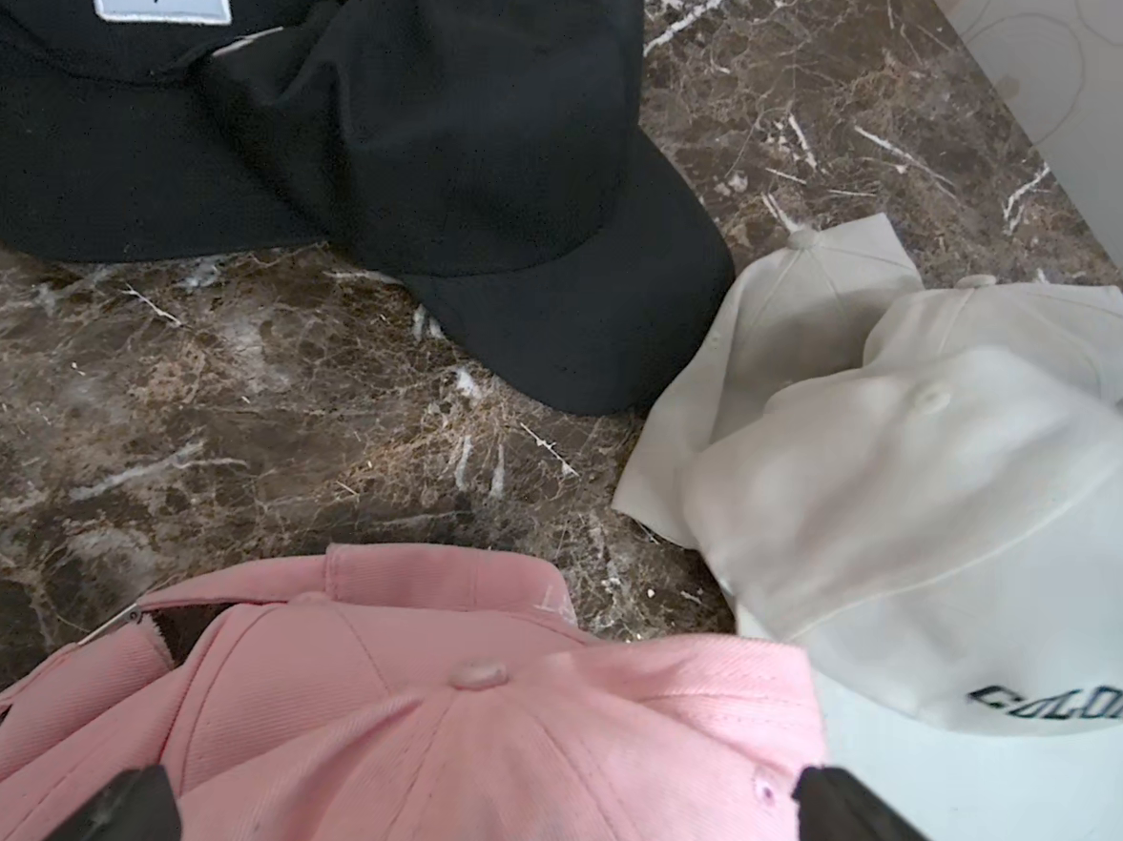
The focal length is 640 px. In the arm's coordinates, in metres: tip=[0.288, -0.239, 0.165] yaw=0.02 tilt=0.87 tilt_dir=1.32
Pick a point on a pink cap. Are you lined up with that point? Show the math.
Pink cap: pixel (485, 804)
Spot straight below the gripper: (422, 766)
Gap right in the picture: about 0.011 m
Gap up in the picture: about -0.005 m
Picture right, in the arm's axes = (cos(yaw), sin(yaw)) = (cos(0.02), sin(0.02)) = (1.000, 0.020)
Picture up, in the arm's axes = (-sin(yaw), cos(yaw)) = (-0.020, 1.000)
Move = gap right * picture right + gap up * picture up = 0.011 * (1.000, 0.020) + (-0.005) * (-0.020, 1.000) = (0.011, -0.005) m
Goal = tip + move = (0.288, -0.239) + (0.011, -0.005) = (0.299, -0.244) m
Distance to move = sqrt(0.011^2 + (-0.005)^2) = 0.012 m
Lined up (within 0.02 m)? 0.012 < 0.02, so yes
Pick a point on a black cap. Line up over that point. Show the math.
Black cap: pixel (434, 112)
Spot straight below the gripper: (422, 766)
Gap right in the picture: about 0.004 m
Gap up in the picture: about 0.185 m
Picture right, in the arm's axes = (cos(yaw), sin(yaw)) = (cos(0.02), sin(0.02)) = (1.000, 0.020)
Picture up, in the arm's axes = (-sin(yaw), cos(yaw)) = (-0.020, 1.000)
Move = gap right * picture right + gap up * picture up = 0.004 * (1.000, 0.020) + 0.185 * (-0.020, 1.000) = (0.000, 0.185) m
Goal = tip + move = (0.288, -0.239) + (0.000, 0.185) = (0.288, -0.054) m
Distance to move = sqrt(0.000^2 + 0.185^2) = 0.185 m
Lined up already (within 0.02 m)? 0.185 >= 0.02, so no
